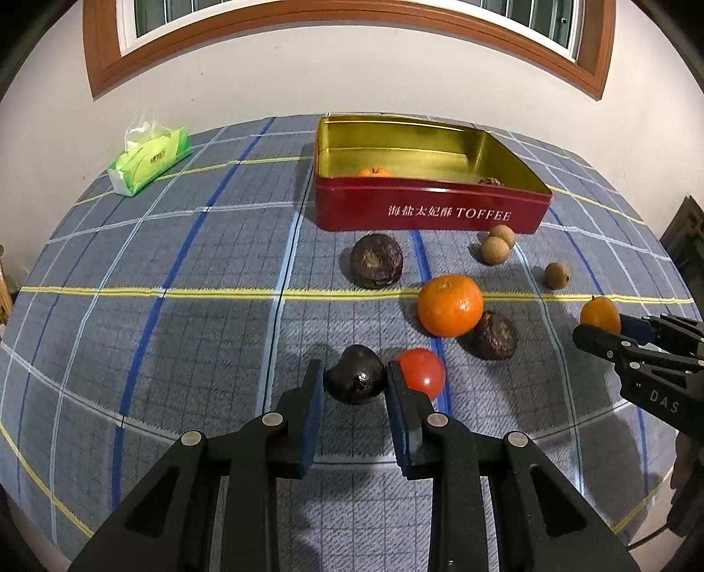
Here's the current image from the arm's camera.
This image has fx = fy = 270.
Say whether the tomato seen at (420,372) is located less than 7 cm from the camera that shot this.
No

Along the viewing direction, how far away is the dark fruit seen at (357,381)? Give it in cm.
10.6 cm

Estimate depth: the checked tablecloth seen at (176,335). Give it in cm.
16.5 cm

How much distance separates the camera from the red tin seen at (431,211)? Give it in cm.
21.3 cm

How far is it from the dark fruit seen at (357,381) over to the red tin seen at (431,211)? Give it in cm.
16.4 cm

